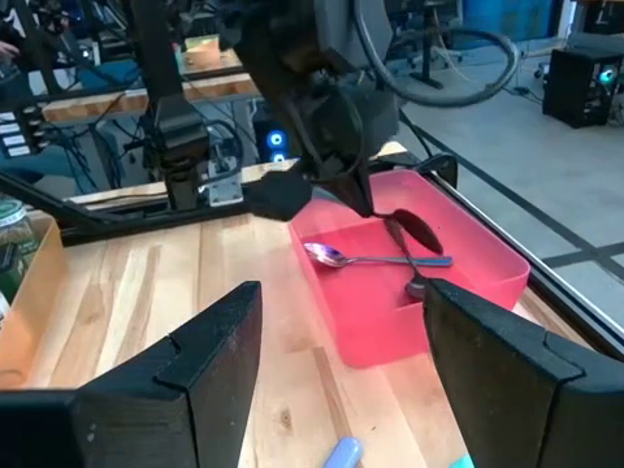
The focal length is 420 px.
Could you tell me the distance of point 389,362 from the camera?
1.274 ft

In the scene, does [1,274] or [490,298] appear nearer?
[490,298]

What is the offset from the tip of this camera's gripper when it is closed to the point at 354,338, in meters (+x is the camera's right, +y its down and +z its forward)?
(0.024, 0.070, 0.250)

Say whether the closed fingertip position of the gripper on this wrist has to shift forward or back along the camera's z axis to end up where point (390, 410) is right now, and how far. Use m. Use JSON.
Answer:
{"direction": "forward", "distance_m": 0.238}

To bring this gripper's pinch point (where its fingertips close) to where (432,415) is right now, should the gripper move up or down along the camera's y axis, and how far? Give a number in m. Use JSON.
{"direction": "down", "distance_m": 0.128}

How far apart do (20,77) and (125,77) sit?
0.376 m

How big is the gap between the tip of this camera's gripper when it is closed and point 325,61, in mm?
225

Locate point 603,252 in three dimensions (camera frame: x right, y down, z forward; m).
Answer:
(1.271, 0.082, 1.819)

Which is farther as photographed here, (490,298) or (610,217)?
(610,217)

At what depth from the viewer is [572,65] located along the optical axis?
3.054m

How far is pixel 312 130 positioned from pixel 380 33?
9.3cm

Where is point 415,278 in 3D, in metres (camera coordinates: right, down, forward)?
(0.119, 0.051, 0.487)

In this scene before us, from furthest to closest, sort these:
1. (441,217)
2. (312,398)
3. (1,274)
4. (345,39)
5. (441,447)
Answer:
(441,217) → (1,274) → (312,398) → (441,447) → (345,39)

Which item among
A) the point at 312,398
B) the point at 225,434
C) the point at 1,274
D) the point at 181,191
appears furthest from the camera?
the point at 181,191

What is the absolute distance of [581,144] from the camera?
283.3 cm

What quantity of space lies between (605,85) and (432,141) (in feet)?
4.140

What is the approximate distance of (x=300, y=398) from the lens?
1.203 ft

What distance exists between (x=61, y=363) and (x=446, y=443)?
1.230 ft

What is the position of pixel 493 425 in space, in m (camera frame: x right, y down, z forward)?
(0.034, 0.036, 0.080)

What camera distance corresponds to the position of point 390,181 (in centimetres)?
58.7

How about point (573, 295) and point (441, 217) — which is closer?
point (573, 295)

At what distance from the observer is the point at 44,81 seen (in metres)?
1.639

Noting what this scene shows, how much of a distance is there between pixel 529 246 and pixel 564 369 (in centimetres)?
207.0

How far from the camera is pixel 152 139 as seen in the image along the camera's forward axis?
56.8 centimetres

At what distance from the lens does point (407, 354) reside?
0.386m

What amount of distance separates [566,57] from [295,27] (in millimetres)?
3575

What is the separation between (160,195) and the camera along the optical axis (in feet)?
2.384
